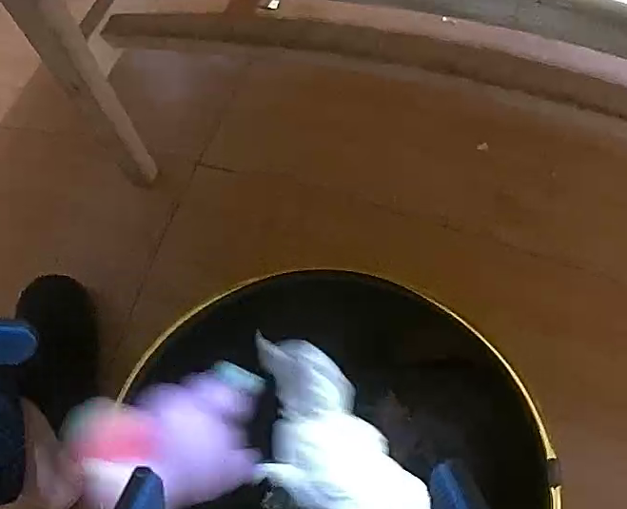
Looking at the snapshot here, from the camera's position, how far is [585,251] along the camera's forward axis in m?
0.523

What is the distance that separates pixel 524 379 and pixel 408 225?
18.9cm

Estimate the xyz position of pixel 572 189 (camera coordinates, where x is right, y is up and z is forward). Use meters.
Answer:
(0.260, 0.071, 0.549)

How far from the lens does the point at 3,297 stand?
0.698 m

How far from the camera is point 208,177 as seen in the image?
0.667 metres

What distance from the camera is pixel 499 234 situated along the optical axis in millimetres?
553

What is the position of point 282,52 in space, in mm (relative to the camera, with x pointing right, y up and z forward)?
(-23, 153, 424)

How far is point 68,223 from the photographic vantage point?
0.705m

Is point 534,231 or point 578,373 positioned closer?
point 578,373

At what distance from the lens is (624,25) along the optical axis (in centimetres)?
10.8

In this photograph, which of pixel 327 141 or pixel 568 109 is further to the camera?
pixel 327 141

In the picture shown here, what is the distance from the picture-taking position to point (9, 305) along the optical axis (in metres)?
0.691

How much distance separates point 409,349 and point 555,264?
29.8cm

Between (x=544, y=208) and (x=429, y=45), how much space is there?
24.7cm

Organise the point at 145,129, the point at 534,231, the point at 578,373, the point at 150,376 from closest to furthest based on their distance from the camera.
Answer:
1. the point at 150,376
2. the point at 578,373
3. the point at 534,231
4. the point at 145,129

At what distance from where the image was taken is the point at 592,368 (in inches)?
19.06

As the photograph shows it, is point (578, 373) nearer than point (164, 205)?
Yes

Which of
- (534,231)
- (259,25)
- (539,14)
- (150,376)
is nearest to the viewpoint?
(539,14)

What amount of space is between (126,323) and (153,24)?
331 millimetres

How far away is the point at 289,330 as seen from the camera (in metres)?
0.323

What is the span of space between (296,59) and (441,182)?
0.744ft

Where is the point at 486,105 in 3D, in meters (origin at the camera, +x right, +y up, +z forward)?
(0.188, 0.167, 0.608)

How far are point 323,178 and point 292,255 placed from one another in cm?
9.2
